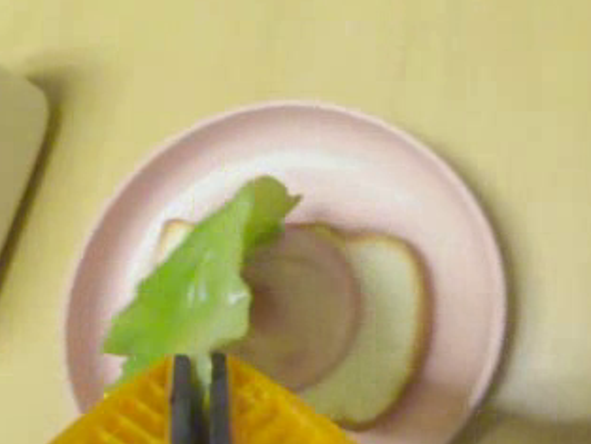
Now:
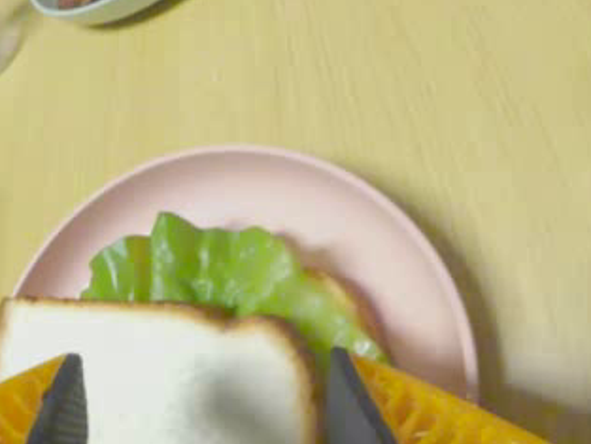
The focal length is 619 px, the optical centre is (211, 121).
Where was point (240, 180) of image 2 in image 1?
[350, 139]
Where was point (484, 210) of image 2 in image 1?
[541, 230]
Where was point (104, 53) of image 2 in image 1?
out of view
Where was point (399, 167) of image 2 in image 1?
[487, 168]
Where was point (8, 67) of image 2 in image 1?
out of view
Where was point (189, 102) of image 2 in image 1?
[319, 46]
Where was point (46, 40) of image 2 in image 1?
out of view
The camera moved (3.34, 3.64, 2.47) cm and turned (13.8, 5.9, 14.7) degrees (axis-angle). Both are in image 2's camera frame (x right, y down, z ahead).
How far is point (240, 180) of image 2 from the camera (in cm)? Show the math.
Same point in image 1: (350, 139)
Lens distortion: too large to triangulate
Depth ≈ 25.0 cm
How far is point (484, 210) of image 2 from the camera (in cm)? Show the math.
Same point in image 1: (541, 230)
Lens distortion: too large to triangulate
Depth ≈ 20.4 cm
